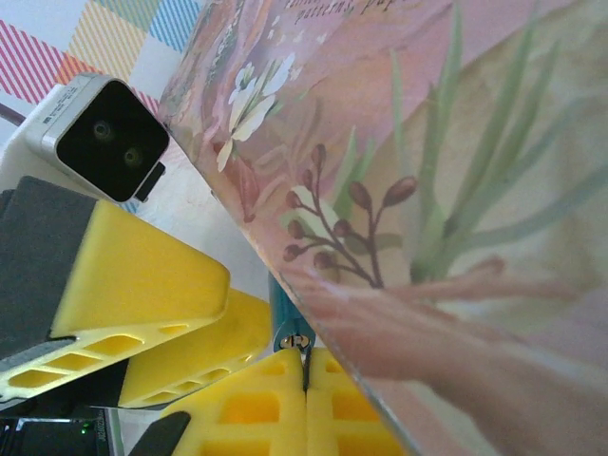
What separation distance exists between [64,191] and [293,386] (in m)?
0.075

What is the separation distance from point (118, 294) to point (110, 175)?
95 mm

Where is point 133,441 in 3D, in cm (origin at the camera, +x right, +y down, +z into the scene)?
(-13.7, 17.4, 30.4)

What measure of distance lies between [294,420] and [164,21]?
68.7 centimetres

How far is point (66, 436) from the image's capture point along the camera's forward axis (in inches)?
13.70

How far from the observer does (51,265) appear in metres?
0.085

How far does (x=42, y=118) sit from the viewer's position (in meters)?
0.157

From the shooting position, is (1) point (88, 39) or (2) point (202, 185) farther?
(1) point (88, 39)

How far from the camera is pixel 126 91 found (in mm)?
159

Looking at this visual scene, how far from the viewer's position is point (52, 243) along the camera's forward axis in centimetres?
8.8

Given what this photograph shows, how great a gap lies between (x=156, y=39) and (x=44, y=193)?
60.7 cm

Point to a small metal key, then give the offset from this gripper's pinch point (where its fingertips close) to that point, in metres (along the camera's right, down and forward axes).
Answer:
(295,340), offset (-0.002, -0.006, 0.006)

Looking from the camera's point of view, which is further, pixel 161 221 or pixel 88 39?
pixel 88 39

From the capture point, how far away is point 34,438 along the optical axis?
33.5 centimetres

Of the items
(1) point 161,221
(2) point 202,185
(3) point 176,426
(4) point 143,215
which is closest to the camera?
(3) point 176,426

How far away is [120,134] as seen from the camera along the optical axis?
0.161 metres

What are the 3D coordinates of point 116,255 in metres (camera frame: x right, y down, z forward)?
(-0.043, 0.006, 0.088)

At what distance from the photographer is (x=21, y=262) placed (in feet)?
0.284
